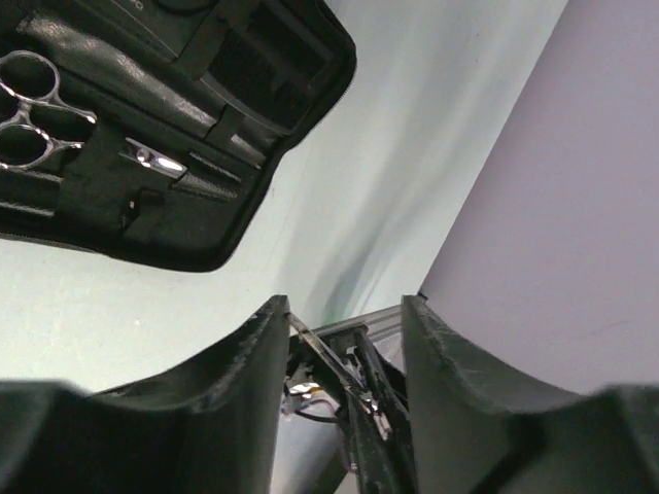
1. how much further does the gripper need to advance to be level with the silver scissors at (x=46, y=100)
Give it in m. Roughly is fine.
0.11 m
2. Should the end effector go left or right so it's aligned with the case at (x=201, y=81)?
Left
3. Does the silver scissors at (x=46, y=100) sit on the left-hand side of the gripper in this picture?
Yes
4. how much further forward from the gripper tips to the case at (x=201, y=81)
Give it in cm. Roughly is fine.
16 cm
